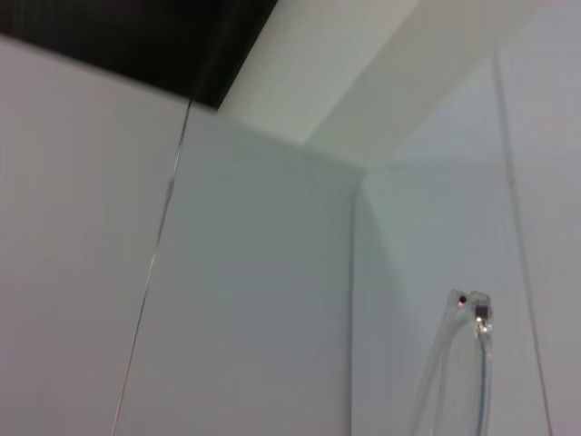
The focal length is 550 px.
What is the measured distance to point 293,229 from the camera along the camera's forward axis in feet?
3.185

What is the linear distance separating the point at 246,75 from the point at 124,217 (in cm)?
200.0

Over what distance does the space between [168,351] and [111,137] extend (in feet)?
1.157

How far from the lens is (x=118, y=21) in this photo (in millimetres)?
2851

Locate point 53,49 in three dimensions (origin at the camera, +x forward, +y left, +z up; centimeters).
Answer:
(273.5, 120.1, 83.6)

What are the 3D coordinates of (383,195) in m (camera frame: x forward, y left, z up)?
(0.979, -0.155, 0.042)

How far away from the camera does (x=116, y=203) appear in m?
0.846

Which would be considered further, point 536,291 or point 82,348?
point 82,348

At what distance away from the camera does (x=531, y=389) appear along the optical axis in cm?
57.6

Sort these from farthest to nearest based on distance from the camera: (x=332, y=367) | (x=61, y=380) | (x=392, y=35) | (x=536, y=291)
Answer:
(x=392, y=35) → (x=332, y=367) → (x=61, y=380) → (x=536, y=291)

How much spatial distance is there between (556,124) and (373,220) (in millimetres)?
397

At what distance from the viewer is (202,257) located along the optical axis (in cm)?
87.2

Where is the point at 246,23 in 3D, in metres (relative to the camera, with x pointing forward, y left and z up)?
(2.831, 0.258, 1.004)

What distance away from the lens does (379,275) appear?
36.15 inches

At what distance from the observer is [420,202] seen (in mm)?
861

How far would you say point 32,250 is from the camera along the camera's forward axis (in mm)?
770

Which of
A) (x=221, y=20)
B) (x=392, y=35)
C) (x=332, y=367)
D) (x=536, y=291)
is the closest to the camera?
(x=536, y=291)

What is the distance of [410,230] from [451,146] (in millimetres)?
142

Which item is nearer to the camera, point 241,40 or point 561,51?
point 561,51

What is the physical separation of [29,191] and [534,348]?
693 mm

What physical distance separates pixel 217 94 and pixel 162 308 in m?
2.528

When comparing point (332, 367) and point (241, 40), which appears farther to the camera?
point (241, 40)

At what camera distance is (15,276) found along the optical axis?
750mm
